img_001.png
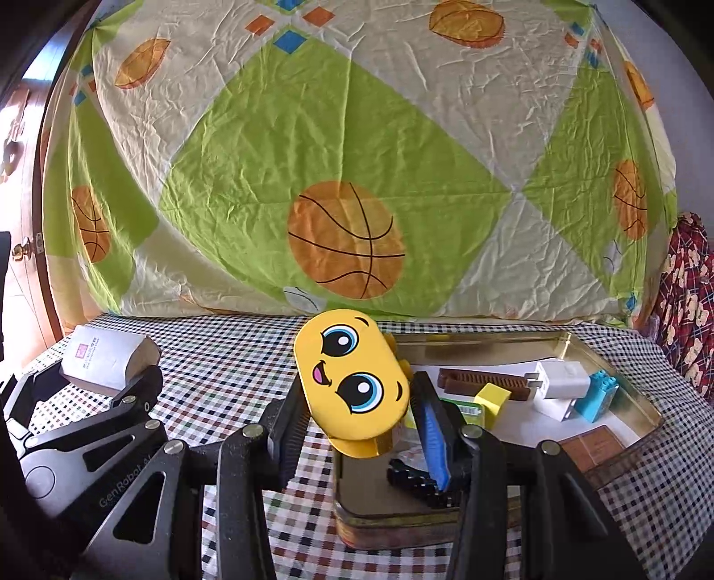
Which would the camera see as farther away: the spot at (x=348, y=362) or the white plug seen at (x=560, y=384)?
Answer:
the white plug seen at (x=560, y=384)
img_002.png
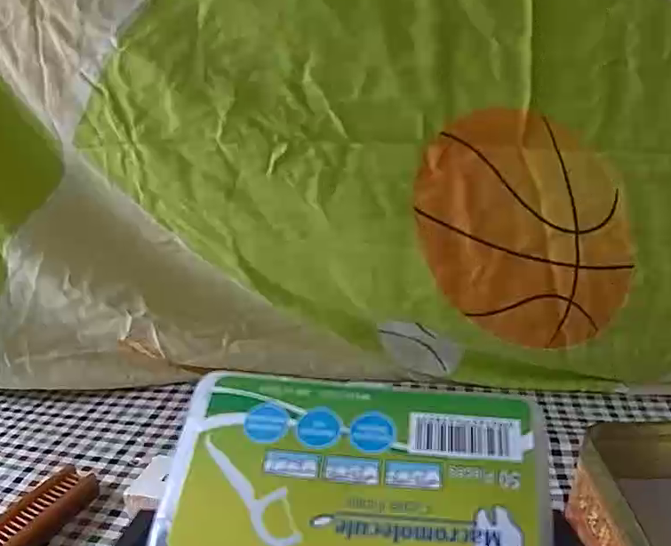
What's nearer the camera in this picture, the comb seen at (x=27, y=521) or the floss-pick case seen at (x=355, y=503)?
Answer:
the floss-pick case
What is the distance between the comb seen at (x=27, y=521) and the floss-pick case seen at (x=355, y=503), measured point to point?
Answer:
239 mm
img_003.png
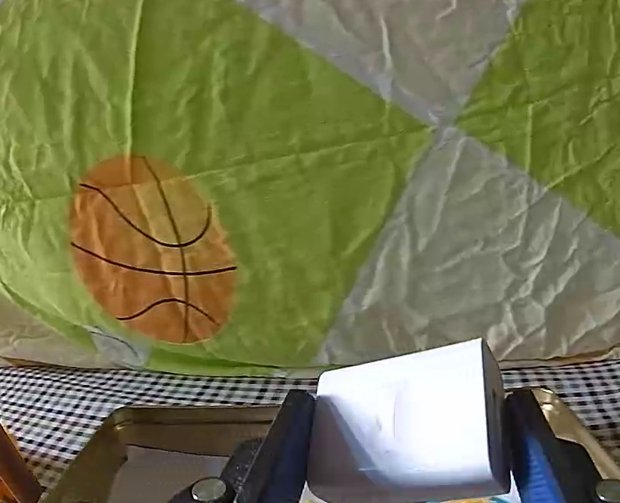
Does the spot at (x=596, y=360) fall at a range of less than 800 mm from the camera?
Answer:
yes
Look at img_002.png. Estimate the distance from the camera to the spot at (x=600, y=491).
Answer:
210 mm
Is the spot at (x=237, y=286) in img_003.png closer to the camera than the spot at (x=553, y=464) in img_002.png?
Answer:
no
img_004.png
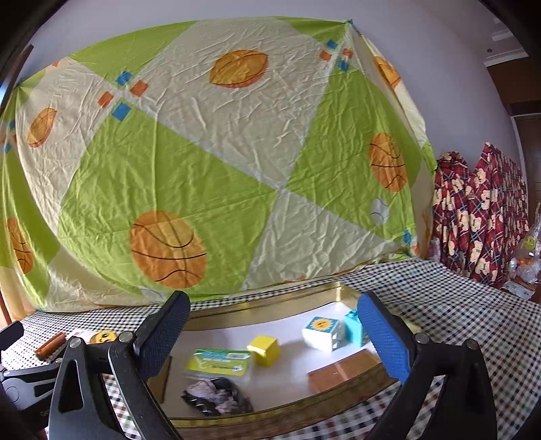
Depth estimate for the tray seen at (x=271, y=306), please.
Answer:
316 mm
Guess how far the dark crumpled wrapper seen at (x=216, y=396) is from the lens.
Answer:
139 mm
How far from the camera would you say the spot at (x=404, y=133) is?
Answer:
496 mm
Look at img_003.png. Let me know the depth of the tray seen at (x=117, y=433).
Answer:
274 mm
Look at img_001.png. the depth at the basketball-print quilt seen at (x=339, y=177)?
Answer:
320 mm
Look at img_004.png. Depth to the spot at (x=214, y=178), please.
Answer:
372 mm
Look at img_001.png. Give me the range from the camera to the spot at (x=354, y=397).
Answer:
96 mm
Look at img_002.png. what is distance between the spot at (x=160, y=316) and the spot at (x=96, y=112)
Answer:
159 mm
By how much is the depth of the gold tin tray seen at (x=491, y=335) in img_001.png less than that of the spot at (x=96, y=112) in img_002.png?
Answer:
57 mm
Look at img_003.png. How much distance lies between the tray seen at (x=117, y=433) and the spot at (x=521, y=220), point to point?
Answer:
340 mm
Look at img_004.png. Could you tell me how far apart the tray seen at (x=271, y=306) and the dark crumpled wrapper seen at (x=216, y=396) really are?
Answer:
186 mm
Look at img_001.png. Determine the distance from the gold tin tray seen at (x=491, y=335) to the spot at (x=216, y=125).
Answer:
455 mm
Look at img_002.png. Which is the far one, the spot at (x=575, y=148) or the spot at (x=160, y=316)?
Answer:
the spot at (x=160, y=316)
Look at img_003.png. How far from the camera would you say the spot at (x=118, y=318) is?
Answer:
387 mm
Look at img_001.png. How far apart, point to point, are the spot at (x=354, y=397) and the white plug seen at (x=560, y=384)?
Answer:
198 mm
